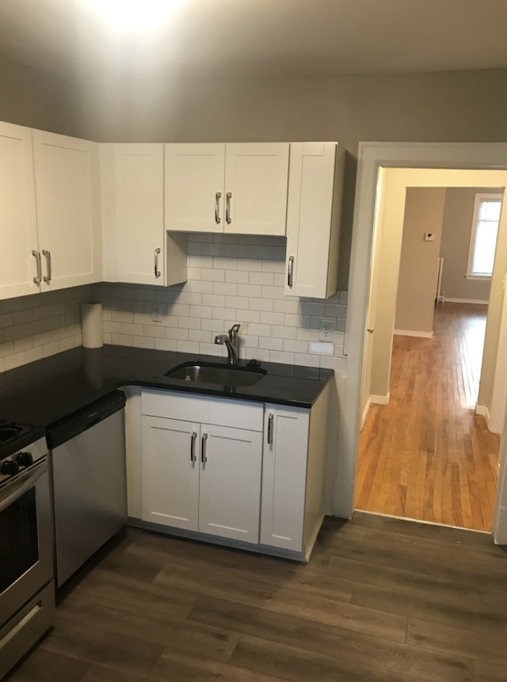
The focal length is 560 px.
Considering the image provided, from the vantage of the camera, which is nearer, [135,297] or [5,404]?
[5,404]

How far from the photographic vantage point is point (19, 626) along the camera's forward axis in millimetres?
2273

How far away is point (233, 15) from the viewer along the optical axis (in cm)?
223

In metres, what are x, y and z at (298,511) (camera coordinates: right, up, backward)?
(0.24, -0.90, -2.96)

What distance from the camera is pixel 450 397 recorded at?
606 cm

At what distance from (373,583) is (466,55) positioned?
265 cm

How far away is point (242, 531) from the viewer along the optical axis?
308cm

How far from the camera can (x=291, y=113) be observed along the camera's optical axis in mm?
3162

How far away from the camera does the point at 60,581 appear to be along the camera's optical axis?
2.64 m

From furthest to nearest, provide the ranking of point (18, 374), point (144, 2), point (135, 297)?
point (135, 297), point (18, 374), point (144, 2)

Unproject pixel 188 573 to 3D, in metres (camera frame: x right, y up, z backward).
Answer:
(-0.34, -1.22, -2.94)

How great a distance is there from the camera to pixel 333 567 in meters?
3.04

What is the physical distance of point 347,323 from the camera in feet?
10.9

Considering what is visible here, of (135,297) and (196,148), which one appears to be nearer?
(196,148)

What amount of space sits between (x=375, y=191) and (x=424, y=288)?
19.7 ft

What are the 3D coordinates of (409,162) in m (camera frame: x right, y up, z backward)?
(0.84, 0.96, -3.05)

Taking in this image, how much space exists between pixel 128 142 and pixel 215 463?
201 centimetres

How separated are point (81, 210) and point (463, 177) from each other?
11.9 feet

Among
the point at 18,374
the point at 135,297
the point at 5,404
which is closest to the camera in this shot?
the point at 5,404

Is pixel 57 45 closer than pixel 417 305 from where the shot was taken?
Yes

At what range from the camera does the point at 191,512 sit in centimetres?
315

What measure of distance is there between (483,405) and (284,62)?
12.9ft

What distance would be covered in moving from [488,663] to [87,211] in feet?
9.81
